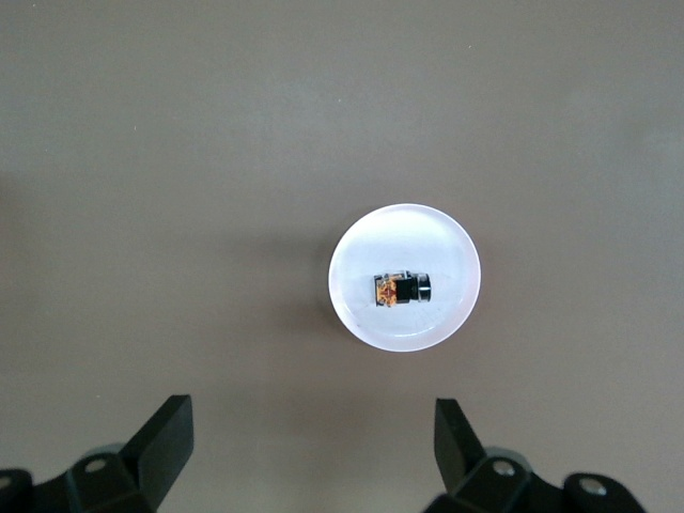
the plate at (405,230) relative to the jaws, all three axes please
Give it in millimetres. A rough figure will do. Return JSON. Use signs: + is right and down and forward. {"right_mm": 88, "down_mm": -54, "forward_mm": 350}
The gripper needs to line up with the orange switch at (401,289); what side-to-side move does that take? Give it in millimetres. A rough figure will do. Return JSON. Positive means right. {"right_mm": 81}
How far away does the orange switch at (401,289) sit from the point where this was shot? Give it in millimetres. A rough figure will do. Return JSON. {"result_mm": 494}
